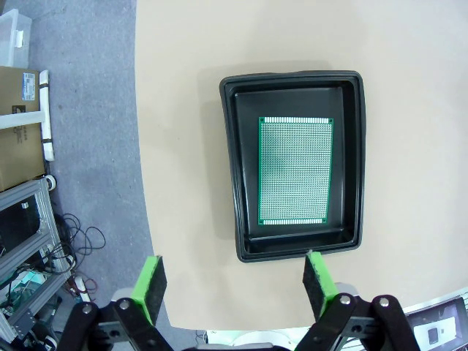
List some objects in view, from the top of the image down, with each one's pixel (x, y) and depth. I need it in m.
- white tube: [44, 78]; 1.048 m
- black plastic tray: [338, 95]; 0.252 m
- brown cardboard box: [21, 153]; 1.003 m
- green perforated circuit board: [295, 153]; 0.272 m
- metal frame rack: [17, 254]; 0.894 m

